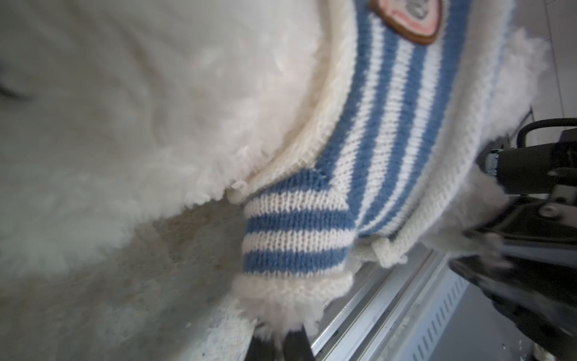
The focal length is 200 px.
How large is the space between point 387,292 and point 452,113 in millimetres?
172

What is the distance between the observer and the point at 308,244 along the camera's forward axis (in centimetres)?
7.2

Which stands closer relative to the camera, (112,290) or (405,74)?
(405,74)

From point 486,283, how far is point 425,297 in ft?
0.539

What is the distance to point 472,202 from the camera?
9.3 centimetres

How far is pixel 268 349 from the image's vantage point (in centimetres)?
6.3

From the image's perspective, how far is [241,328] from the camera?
0.428ft

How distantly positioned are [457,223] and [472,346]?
0.305 metres

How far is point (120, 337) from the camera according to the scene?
0.101 m

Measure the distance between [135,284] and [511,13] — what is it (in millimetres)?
190

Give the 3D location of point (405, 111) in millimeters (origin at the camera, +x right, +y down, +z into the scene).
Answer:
(47, -28, 74)

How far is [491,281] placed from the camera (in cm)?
9.2

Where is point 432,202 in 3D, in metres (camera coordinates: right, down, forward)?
(0.067, 0.004, 0.087)

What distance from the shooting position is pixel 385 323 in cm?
19.3

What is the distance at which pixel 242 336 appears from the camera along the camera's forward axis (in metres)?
0.131

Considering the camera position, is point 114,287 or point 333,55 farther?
point 114,287

